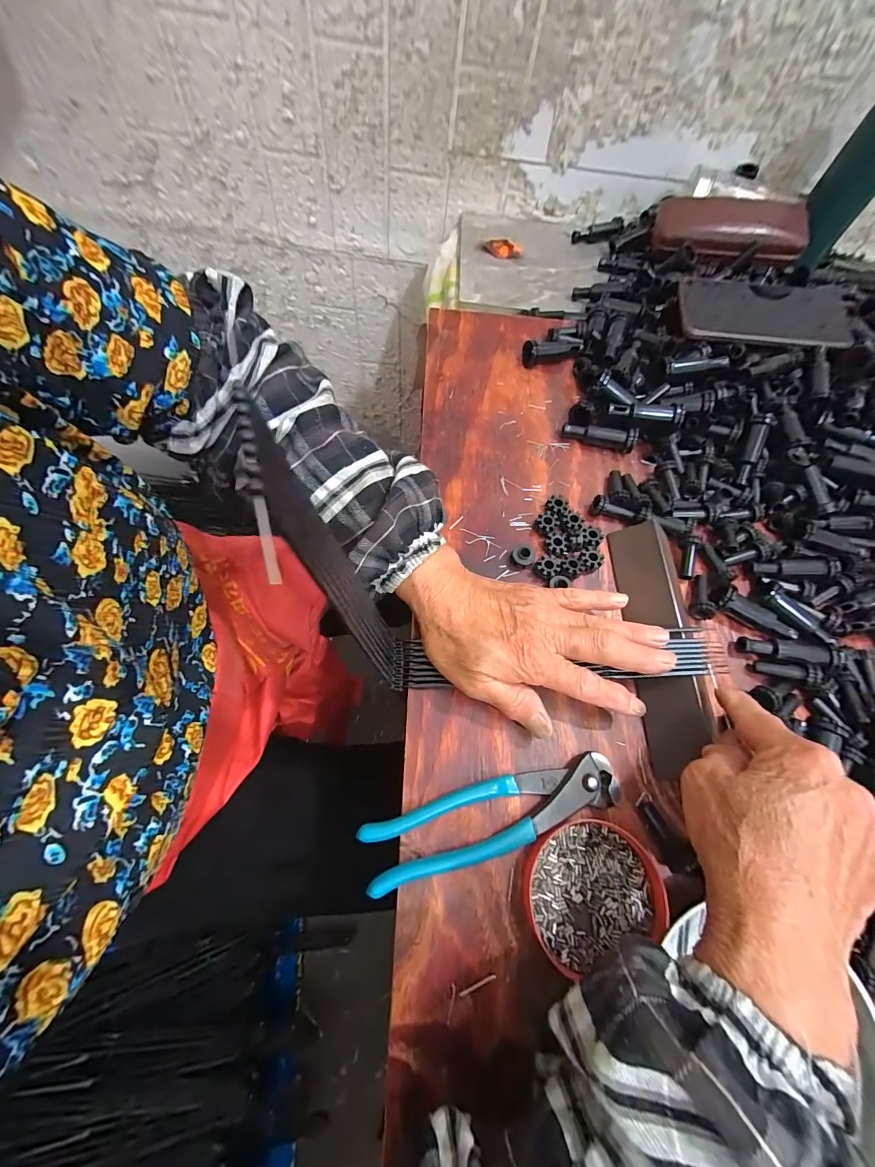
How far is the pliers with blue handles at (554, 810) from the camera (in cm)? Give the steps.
Opposite edges: (369, 883), (619, 797)
Actual size: about 16.5 cm
Apparent size = sqrt((619 - 369)^2 + (883 - 797)^2) = 264 px
Focal length: about 410 px
Distance from the camera = focal length * actual size / apparent size = 410 * 16.5 / 264 = 25.6 cm
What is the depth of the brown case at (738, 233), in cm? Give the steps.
Opposite edges: (652, 227), (808, 235)
Actual size: about 17.2 cm
Apparent size = sqrt((808 - 652)^2 + (235 - 227)^2) = 156 px
Distance from the camera = focal length * actual size / apparent size = 410 * 17.2 / 156 = 45.2 cm
